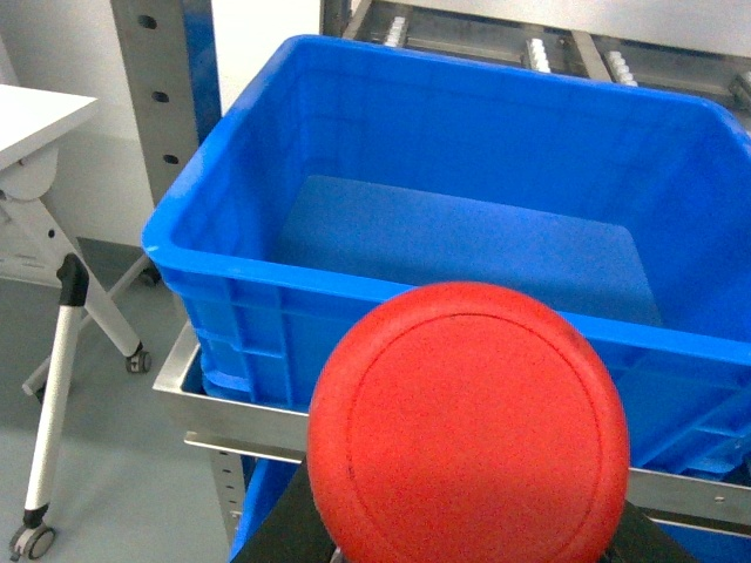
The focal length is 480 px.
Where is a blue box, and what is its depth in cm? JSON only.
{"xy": [369, 173], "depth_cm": 54.7}
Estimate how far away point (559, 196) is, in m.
0.537
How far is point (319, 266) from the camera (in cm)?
46.8
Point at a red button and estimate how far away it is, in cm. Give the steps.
Position in the image: (467, 440)
Endpoints: (310, 422), (624, 422)
Size in the image = 624 − 310 = 314 px
Real size ≈ 4.3 cm
Depth = focal length × real size ÷ size in the image = 480 × 4.3 ÷ 314 = 6.6 cm
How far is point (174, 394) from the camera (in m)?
0.343
